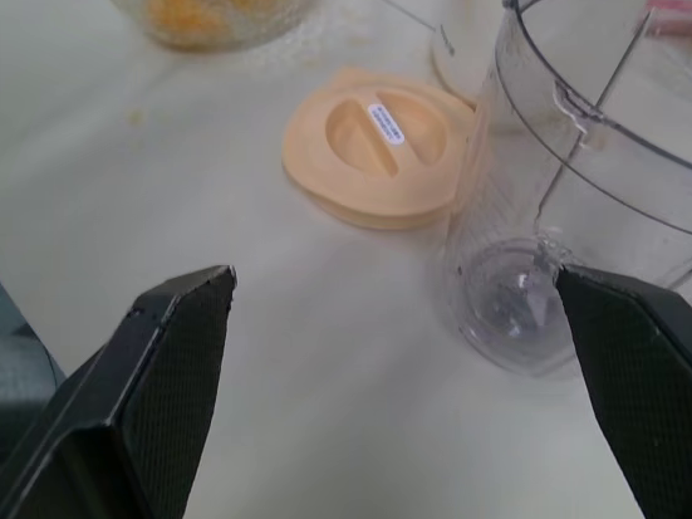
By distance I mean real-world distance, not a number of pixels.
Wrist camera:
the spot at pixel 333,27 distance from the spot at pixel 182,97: 15 centimetres
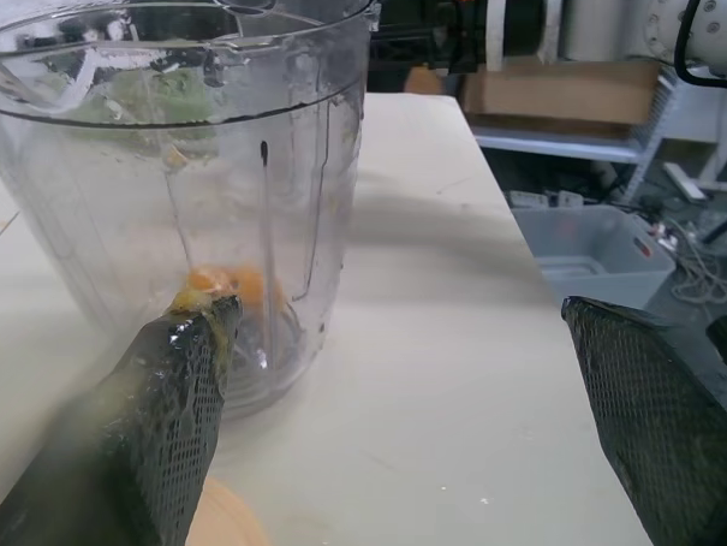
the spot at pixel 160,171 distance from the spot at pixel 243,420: 15 centimetres
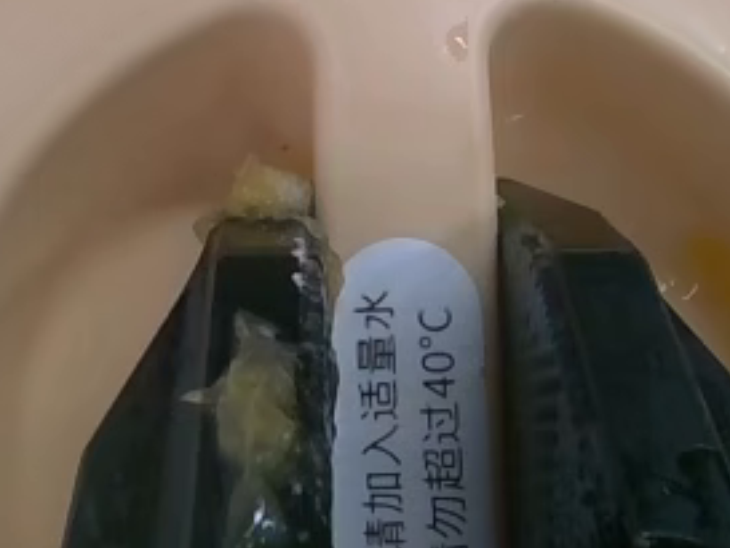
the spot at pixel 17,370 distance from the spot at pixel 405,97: 4 centimetres
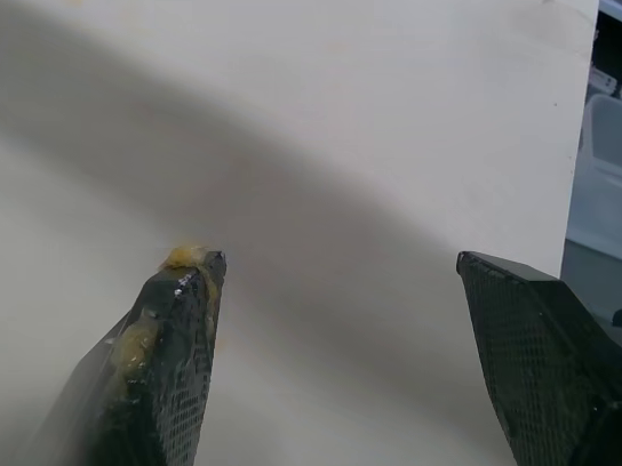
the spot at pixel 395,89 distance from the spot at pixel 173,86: 12 centimetres
